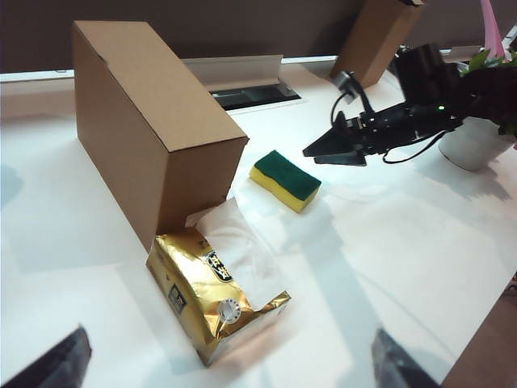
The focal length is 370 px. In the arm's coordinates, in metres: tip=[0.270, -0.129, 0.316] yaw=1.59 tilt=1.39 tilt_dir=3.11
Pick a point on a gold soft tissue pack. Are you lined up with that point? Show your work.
Gold soft tissue pack: pixel (212, 295)
Where the gripper would land, going straight down: below the picture
Gap right in the picture ≈ 0.013 m
Gap up in the picture ≈ 0.168 m
Picture right, in the arm's axes = (cos(yaw), sin(yaw)) = (cos(1.59), sin(1.59)) = (-0.019, 1.000)
Picture up, in the arm's axes = (-sin(yaw), cos(yaw)) = (-1.000, -0.019)
Move = gap right × picture right + gap up × picture up = 0.013 × (-0.019, 1.000) + 0.168 × (-1.000, -0.019) = (-0.168, 0.010) m
New position = tip + move = (0.270, -0.129) + (-0.168, 0.010) = (0.102, -0.119) m
Distance to move = √((-0.168)² + 0.010²) = 0.168 m
Lined up (within 0.02 m)? 0.168 ≥ 0.02, so no
